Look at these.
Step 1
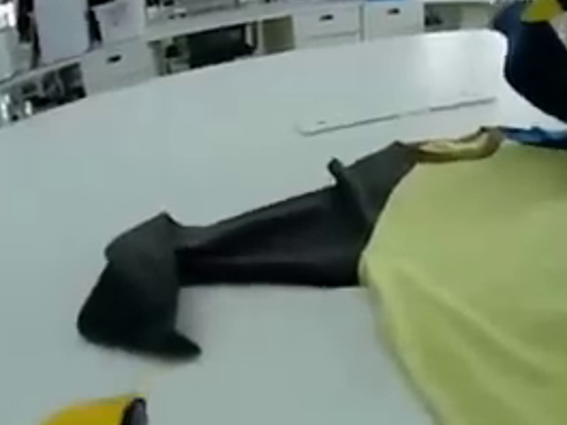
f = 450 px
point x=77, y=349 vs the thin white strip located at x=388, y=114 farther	thin white strip located at x=388, y=114
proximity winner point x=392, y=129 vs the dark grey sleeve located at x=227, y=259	dark grey sleeve located at x=227, y=259
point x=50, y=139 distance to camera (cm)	78.1
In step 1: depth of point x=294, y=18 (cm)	236.2
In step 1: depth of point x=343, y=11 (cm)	239.5
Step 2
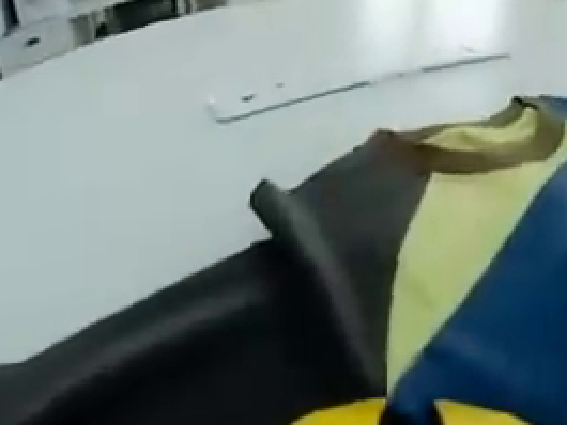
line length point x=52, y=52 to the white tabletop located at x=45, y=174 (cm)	194.8
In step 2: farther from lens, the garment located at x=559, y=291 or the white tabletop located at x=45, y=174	white tabletop
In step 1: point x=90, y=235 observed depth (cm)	43.1
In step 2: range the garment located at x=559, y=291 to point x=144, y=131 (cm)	31.2
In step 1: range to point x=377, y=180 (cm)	41.5
